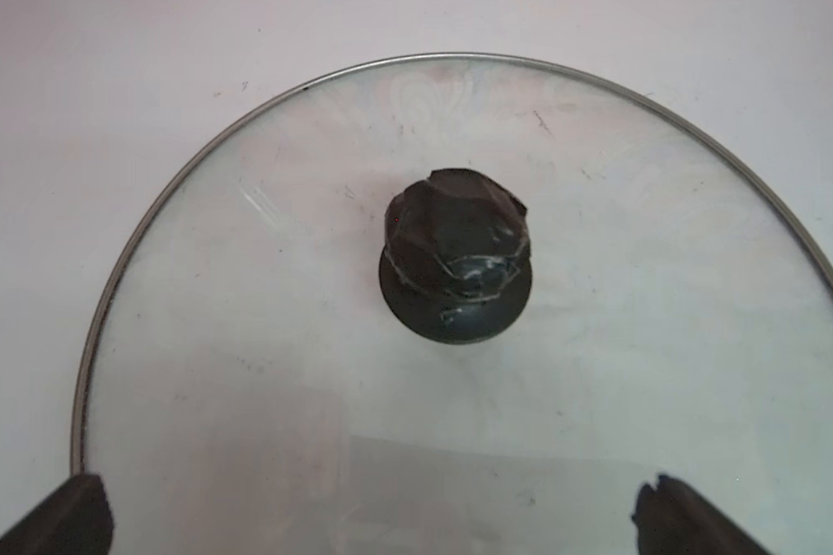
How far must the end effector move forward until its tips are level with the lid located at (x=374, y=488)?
~1.7 in

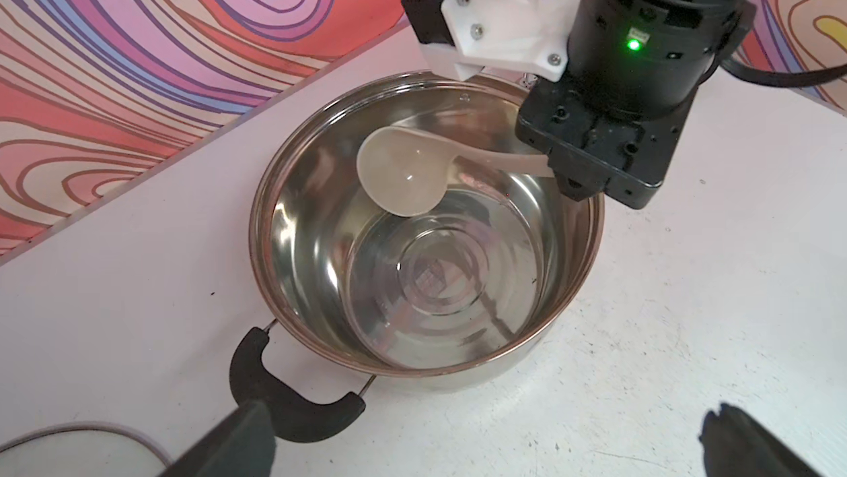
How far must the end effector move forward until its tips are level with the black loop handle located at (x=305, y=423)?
~3.9 in

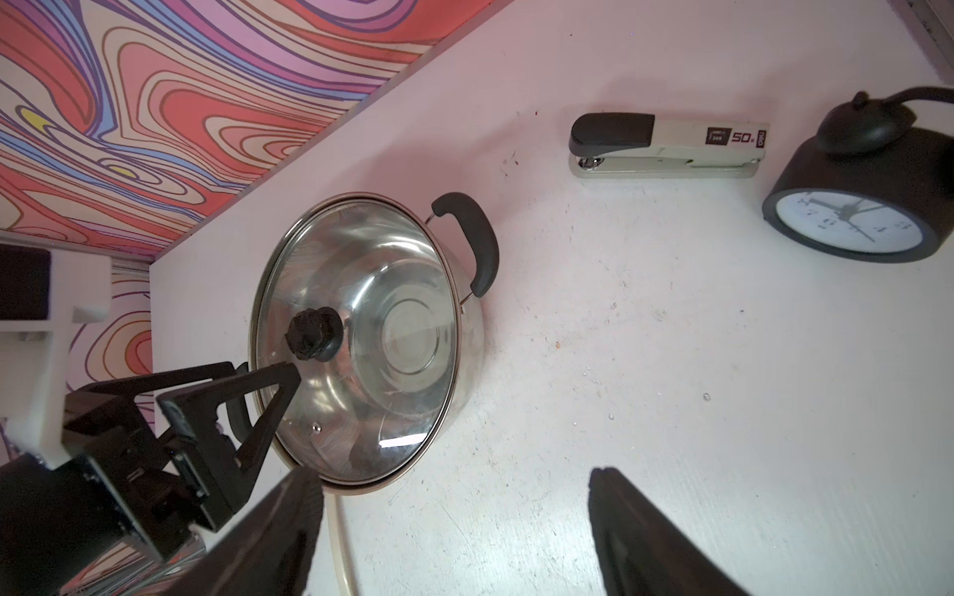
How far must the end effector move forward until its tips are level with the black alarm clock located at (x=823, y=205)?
~6.5 in

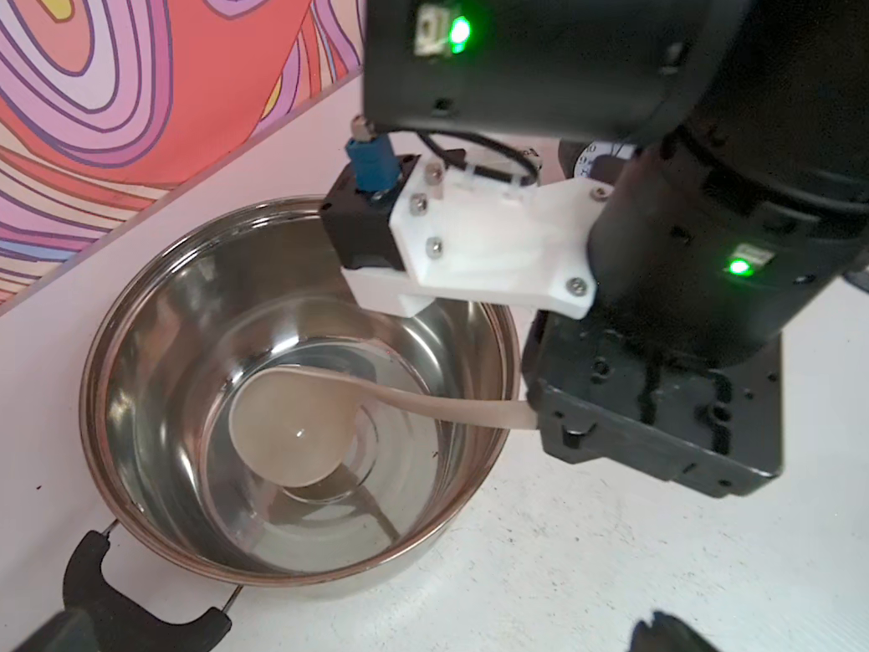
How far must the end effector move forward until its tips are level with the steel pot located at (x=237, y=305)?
~12.7 in

